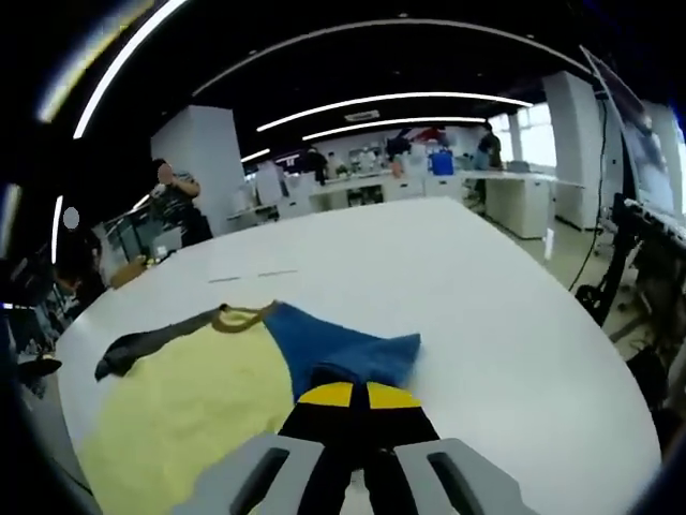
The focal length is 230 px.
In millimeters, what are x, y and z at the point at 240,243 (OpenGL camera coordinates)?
(-430, 128, -784)

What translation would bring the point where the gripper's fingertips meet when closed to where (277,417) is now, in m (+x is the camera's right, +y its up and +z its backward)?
(-0.077, -0.065, -0.032)

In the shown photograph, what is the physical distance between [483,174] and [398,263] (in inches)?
94.63

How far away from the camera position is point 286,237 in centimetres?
69.3

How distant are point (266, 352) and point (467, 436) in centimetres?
22.5

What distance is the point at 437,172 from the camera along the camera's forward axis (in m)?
2.072

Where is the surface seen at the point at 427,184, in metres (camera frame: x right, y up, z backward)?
(0.721, 0.913, -2.032)

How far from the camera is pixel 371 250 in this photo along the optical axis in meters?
0.462

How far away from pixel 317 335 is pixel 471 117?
6036 millimetres

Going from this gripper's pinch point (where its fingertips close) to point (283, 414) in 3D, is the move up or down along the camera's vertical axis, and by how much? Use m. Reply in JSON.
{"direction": "down", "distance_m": 0.062}

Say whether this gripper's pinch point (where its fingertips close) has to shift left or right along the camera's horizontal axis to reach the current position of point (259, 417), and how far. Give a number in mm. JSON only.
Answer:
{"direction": "left", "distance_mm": 96}

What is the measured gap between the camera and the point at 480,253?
0.364m

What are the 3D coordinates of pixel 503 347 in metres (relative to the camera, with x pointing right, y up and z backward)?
(0.148, -0.070, -0.183)

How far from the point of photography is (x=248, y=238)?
81.4 cm

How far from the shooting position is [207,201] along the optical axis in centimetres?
243.8

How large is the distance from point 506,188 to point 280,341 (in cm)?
302.8

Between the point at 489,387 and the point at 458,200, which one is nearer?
the point at 489,387

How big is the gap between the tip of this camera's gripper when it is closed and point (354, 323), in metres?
0.149

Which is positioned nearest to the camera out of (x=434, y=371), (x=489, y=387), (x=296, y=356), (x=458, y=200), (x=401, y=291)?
(x=489, y=387)

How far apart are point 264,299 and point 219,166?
334.1cm

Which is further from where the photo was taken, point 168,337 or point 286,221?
point 286,221

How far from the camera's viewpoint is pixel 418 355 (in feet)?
0.676

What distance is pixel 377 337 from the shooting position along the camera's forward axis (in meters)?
0.234

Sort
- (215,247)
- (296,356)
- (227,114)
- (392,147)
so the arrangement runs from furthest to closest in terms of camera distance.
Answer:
1. (392,147)
2. (227,114)
3. (215,247)
4. (296,356)

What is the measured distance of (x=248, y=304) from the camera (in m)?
0.366

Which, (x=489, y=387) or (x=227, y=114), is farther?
(x=227, y=114)

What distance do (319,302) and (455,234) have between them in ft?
1.093
